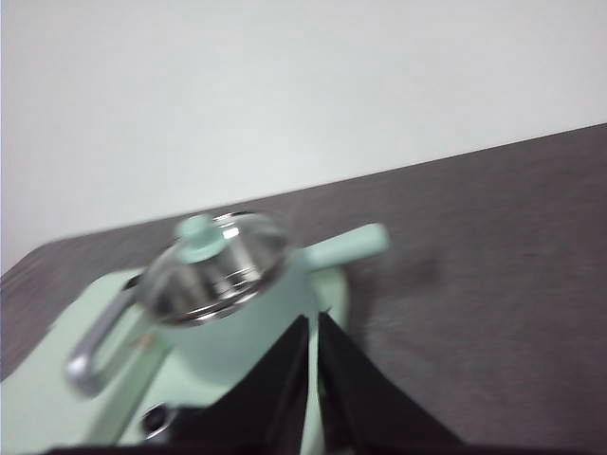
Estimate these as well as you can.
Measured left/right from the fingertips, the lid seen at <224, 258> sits 8.2cm left.
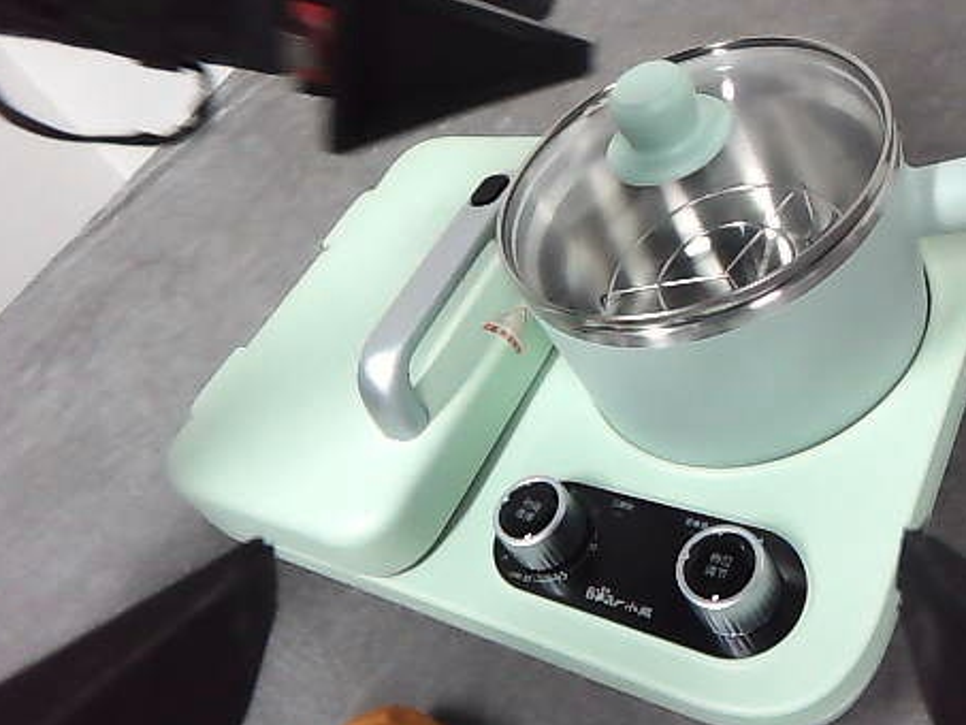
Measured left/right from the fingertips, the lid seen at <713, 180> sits 4.6cm right.
